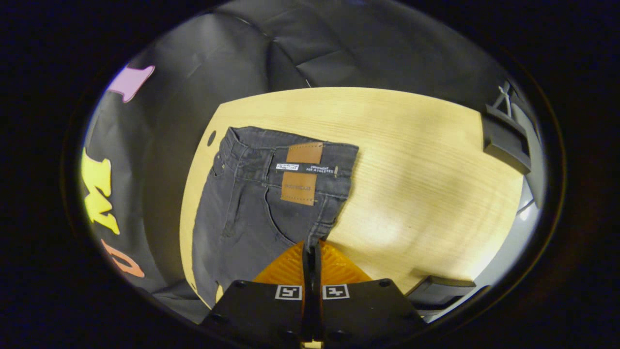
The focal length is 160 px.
> From the camera's point of view, is the surface at column 285, row 97 or the surface at column 269, row 86 farther away? Reply in plain English.
The surface at column 269, row 86, it's more distant.
> is the surface at column 250, row 235 nearer to camera compared to the surface at column 272, row 287
No.
> What depth would a depth sensor at the camera report for the surface at column 308, row 96? Reply in plain English.
7.3 in.
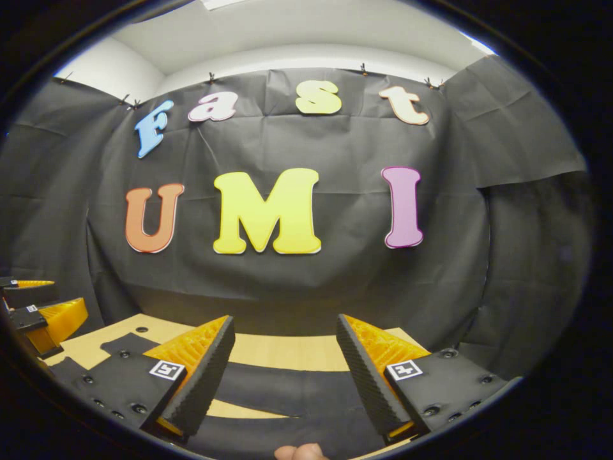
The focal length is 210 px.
> What depth would a depth sensor at the camera report for the surface at column 248, row 101? Reply in plain English.
28.9 in.
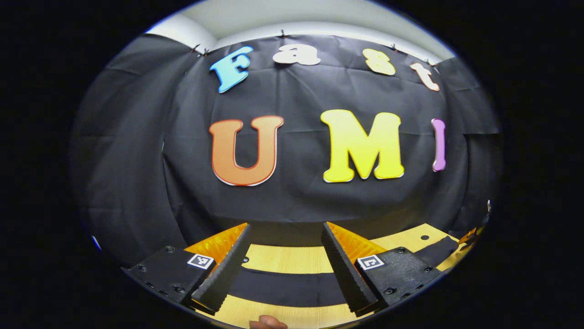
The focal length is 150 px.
> What depth would a depth sensor at the camera report for the surface at column 327, row 195? Reply in plain English.
20.0 in.
